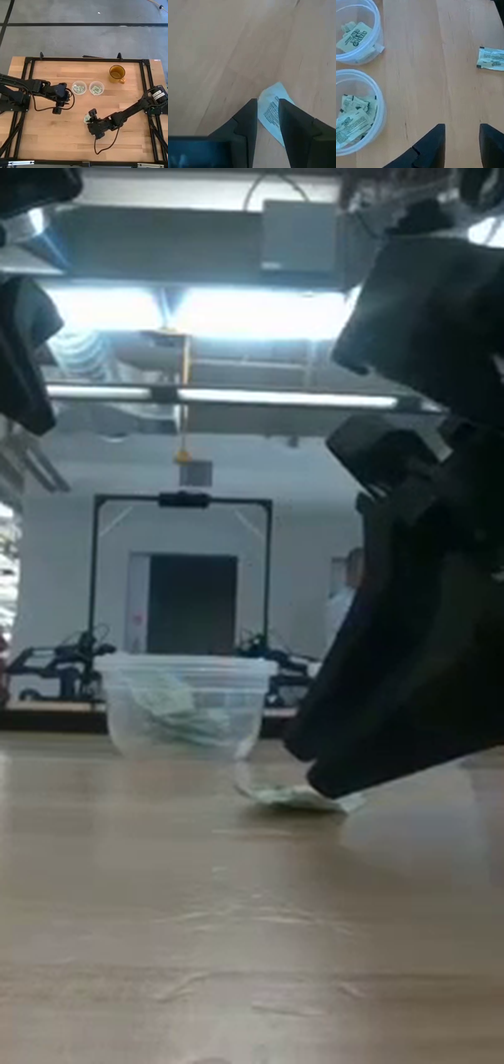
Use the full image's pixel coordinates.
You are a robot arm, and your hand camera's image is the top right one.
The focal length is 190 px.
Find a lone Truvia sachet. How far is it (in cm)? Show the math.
Position in the image: (499, 58)
Opposite edges: (498, 70), (501, 49)
Size in pixels = sqrt((501 - 498)^2 + (70 - 49)^2) = 21 px
Real size ≈ 3.0 cm
Distance from the camera = focal length * real size / size in pixels = 190 * 3.0 / 21 = 27.1 cm
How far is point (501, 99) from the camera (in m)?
0.260
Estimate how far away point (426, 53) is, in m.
0.293
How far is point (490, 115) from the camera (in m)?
0.256
